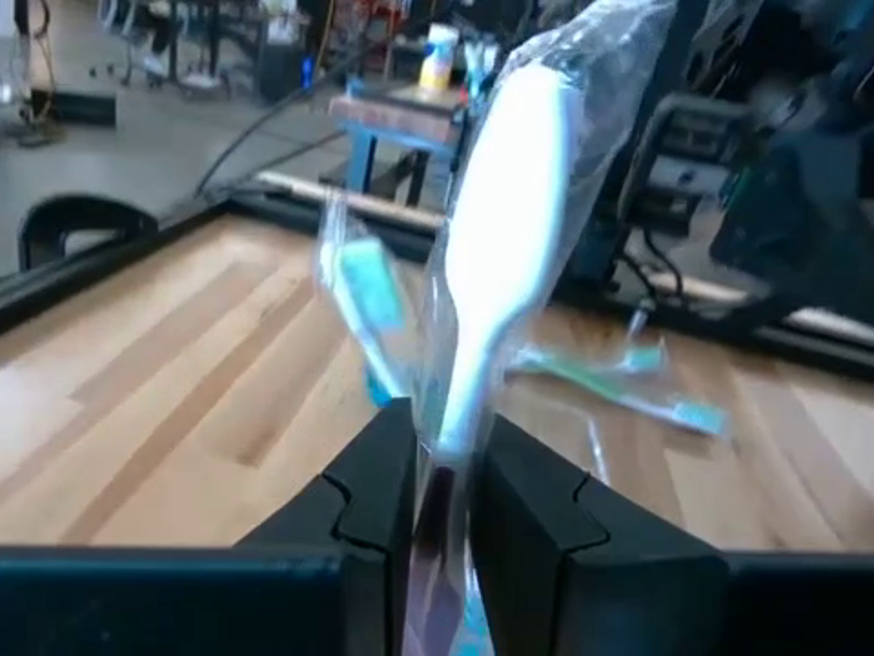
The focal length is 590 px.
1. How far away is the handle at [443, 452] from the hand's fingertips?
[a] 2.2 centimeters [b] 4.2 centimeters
a
